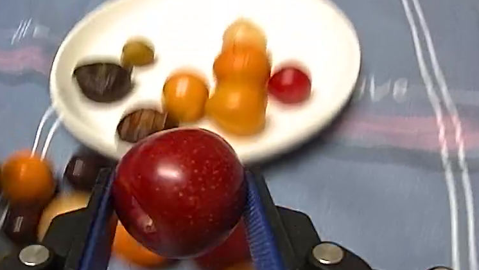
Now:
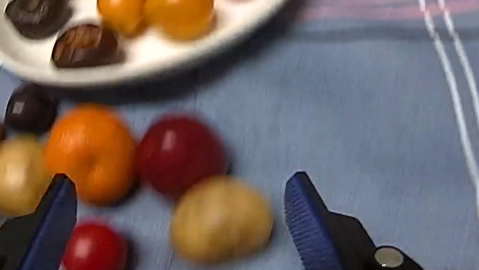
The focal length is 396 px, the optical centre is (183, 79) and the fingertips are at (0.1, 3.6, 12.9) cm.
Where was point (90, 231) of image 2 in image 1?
out of view
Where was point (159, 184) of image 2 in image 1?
[200, 258]
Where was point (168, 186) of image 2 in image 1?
[208, 261]
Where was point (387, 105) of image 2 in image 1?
[398, 219]
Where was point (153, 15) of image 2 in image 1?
[211, 110]
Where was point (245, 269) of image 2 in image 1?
out of view
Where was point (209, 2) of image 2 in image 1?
[262, 108]
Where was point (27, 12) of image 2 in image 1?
[94, 80]
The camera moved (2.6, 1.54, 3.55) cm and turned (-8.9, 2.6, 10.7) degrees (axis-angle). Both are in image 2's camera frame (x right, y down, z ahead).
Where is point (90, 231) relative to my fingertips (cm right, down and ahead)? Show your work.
Same point in image 1: out of view, so can't triangulate
Estimated depth ~ 15.4 cm
Right of the camera ~ -3.9 cm
Down from the camera ~ 6.3 cm
From the fingertips = (right, down, depth) - fingertips = (-3.9, 6.3, 15.4) - (0.1, 3.6, 12.9) = (-4.0, 2.7, 2.5) cm
Between the fingers? no
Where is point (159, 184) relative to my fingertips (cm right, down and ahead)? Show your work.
Same point in image 1: (200, 258)
Lens distortion: too large to triangulate
Estimated depth ~ 16.5 cm
Right of the camera = (x - centre x) * depth / focal length = (159 - 183) * 16.5 / 396 = -1.0 cm
Down from the camera = (y - centre y) * depth / focal length = (184 - 79) * 16.5 / 396 = 4.4 cm
From the fingertips = (right, down, depth) - fingertips = (-1.0, 4.4, 16.5) - (0.1, 3.6, 12.9) = (-1.1, 0.8, 3.6) cm
Between the fingers? no
